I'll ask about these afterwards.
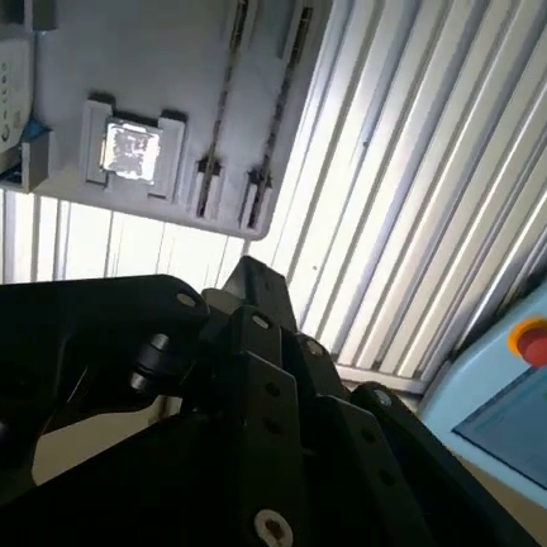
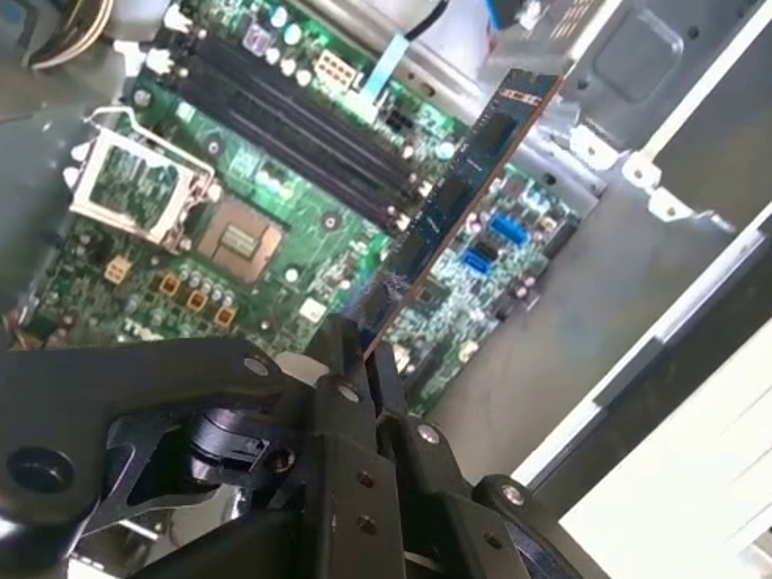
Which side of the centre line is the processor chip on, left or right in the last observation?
left
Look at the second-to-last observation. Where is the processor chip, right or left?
left
